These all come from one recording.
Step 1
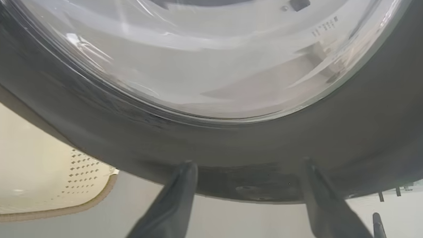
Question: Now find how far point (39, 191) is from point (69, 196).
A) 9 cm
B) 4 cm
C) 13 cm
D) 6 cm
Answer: D)

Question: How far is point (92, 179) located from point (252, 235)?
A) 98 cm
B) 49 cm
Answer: B)

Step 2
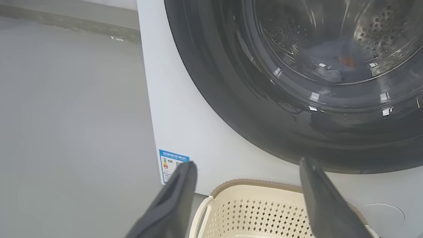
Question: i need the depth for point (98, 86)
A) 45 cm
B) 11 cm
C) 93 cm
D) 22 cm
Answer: C)

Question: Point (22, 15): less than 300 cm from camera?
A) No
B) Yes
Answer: B)

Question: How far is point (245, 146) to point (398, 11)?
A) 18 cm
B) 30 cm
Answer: B)

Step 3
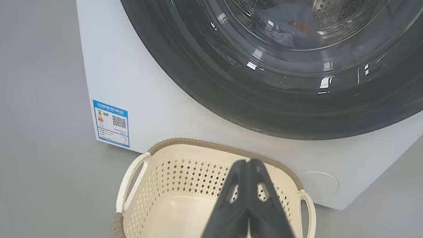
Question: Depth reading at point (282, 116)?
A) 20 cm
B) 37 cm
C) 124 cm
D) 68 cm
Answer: B)

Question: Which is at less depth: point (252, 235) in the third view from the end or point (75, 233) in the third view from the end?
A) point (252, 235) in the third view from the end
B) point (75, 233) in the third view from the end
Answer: B)

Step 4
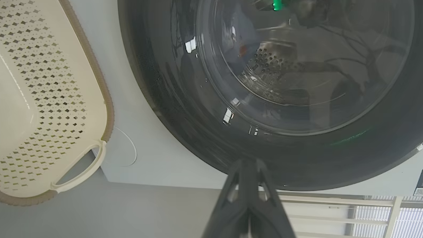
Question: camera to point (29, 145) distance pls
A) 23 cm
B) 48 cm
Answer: B)

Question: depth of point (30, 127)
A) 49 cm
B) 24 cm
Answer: A)

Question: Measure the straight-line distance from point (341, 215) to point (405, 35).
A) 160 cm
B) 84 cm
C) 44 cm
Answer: C)

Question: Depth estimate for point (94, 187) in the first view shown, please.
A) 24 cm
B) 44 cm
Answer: B)

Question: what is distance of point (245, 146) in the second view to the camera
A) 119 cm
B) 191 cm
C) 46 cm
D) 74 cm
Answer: C)

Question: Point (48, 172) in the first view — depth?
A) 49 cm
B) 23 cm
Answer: A)

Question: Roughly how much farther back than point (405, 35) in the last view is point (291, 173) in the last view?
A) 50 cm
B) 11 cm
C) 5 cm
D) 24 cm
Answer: B)

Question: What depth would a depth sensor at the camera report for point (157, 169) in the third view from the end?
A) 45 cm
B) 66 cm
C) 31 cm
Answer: B)

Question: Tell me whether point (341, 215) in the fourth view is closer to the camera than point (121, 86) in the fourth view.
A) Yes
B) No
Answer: B)

